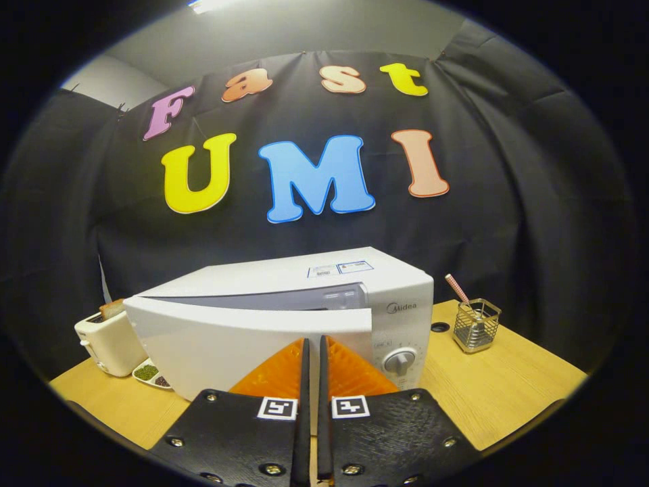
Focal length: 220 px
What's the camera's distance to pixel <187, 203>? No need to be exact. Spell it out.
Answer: Sixty-six centimetres.
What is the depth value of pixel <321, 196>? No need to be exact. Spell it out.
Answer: Sixty-six centimetres.
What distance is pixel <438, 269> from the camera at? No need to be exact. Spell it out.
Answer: Sixty-five centimetres.
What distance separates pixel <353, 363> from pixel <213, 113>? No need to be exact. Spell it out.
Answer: Ninety-nine centimetres.
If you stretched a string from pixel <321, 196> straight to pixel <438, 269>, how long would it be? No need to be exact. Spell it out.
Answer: Forty-six centimetres.
